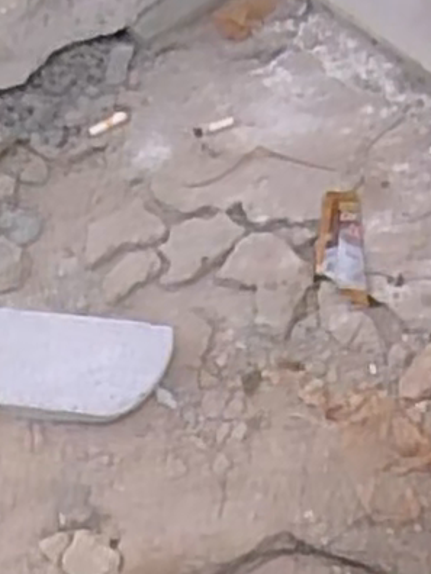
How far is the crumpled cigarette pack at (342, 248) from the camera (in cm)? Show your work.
Endpoints: (342, 190), (353, 302)
Real span ≈ 8.8 cm
Apparent span = √((353 - 342)² + (302 - 190)²) = 113 px
Focal length ≈ 990 px
Depth = focal length · real span / apparent span = 990 · 8.8 / 113 = 77.1 cm
